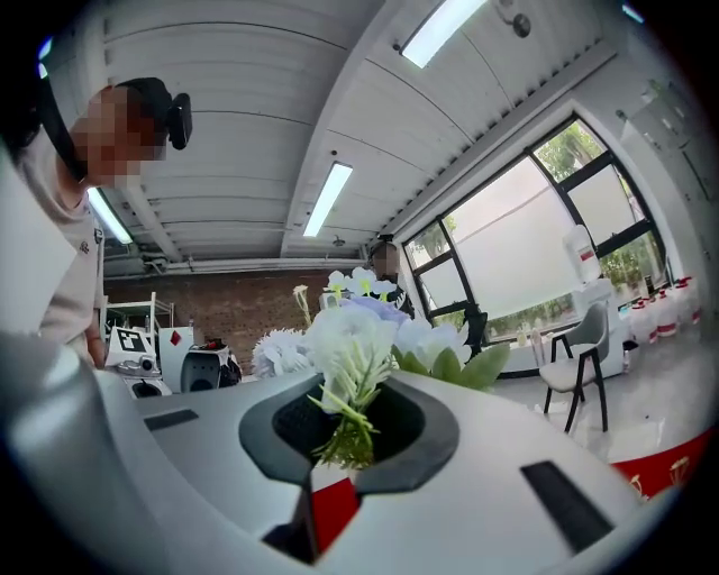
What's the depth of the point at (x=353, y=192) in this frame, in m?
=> 2.224 meters
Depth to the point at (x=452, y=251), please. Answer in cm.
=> 251.0 centimeters
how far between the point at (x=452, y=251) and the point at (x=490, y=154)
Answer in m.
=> 1.519 meters
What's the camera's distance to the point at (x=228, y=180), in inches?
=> 56.8 inches
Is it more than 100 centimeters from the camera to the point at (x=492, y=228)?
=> Yes
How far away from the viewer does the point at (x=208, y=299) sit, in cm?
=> 237.7 centimeters
